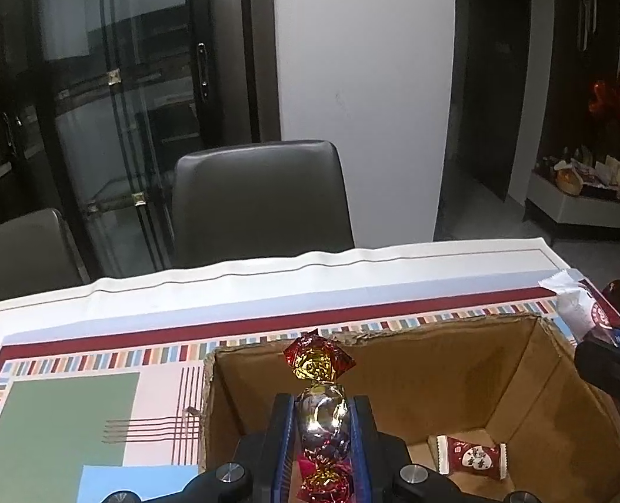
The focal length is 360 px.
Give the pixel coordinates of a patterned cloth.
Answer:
(61, 432)

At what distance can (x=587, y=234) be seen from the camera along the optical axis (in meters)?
2.00

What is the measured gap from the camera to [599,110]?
171.9cm

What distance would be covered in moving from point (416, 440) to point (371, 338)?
0.14 metres

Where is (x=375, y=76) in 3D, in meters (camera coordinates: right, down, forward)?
(0.208, -0.592, 1.094)

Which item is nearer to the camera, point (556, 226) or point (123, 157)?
point (123, 157)

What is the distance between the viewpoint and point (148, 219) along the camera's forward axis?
4.556 ft

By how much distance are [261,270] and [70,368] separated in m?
0.31

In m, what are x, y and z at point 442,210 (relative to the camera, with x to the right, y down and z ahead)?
(0.902, -0.302, 2.373)

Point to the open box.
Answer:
(532, 385)

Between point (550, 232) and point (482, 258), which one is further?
point (550, 232)

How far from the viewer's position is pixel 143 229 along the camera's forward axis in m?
1.42

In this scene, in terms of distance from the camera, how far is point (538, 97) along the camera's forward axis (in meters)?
1.94

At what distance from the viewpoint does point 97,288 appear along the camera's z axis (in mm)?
526

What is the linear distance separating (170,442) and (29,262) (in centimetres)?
54.2

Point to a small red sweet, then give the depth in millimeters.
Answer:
(471, 458), 240 millimeters

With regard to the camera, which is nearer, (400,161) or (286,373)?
(286,373)

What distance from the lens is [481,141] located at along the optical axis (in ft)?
9.32

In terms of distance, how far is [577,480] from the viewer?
157 mm

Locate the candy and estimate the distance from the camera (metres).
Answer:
(323, 426), 0.099 metres

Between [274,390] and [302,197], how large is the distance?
59.0 cm
